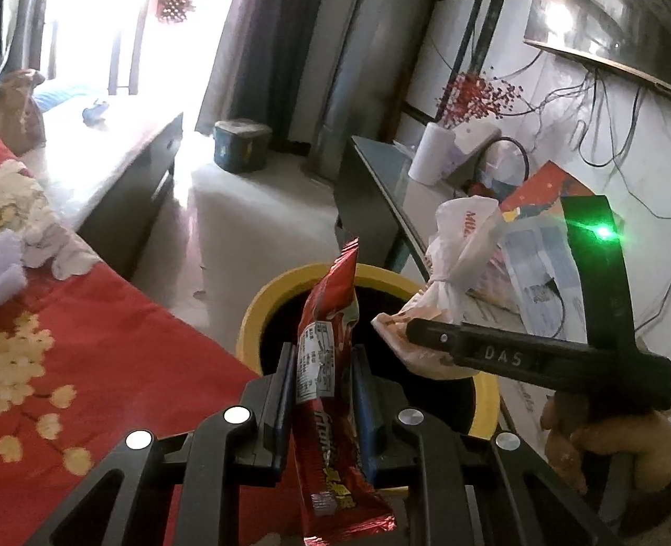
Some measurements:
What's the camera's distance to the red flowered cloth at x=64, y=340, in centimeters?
14.4 cm

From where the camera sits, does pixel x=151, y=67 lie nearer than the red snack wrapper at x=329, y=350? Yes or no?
no

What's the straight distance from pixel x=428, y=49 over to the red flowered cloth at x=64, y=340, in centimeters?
185.9 cm

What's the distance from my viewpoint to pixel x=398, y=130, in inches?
66.4 in

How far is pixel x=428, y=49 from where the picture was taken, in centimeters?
136.7 cm

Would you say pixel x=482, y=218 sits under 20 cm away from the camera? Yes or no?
no

